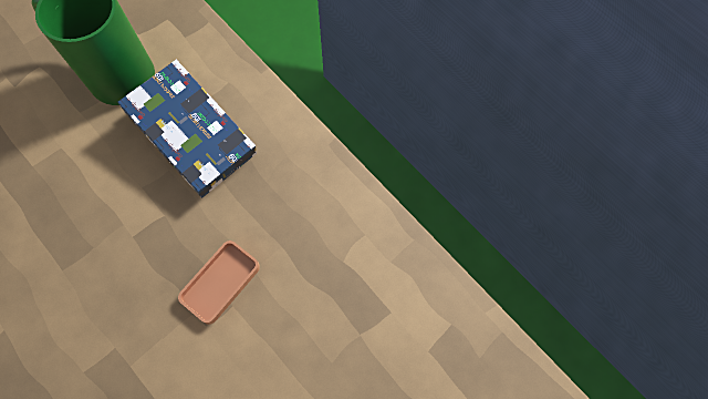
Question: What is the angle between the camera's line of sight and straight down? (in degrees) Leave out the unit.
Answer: 21

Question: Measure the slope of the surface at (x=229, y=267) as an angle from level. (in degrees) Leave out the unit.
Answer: 0

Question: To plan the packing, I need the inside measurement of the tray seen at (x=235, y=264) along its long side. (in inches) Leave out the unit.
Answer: 2.7

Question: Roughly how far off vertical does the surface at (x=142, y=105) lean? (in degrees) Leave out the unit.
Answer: 80

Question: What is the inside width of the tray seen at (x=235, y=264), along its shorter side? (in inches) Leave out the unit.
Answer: 1.4

